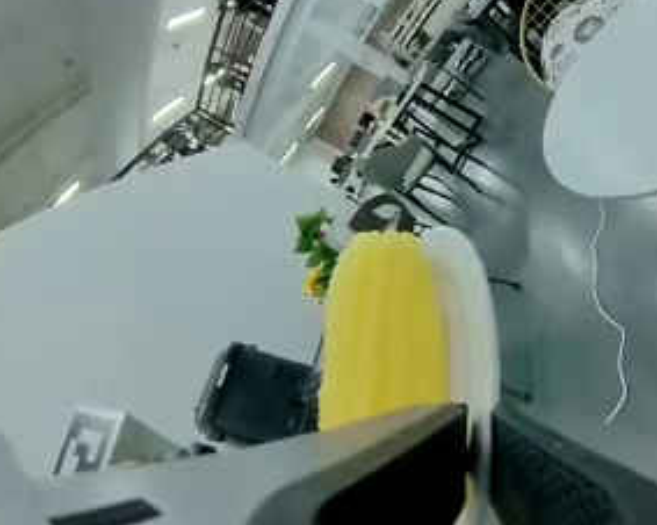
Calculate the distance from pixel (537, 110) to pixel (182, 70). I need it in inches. Just about 235.5 inches.
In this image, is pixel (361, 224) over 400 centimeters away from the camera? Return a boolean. false
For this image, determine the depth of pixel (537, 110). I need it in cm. It's roughly 190.5 centimeters from the lens.
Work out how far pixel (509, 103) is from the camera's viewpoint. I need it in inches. Its depth is about 95.3 inches.
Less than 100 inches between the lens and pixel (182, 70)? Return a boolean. false
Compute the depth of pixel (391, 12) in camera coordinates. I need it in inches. It's roughly 171.3 inches from the lens.
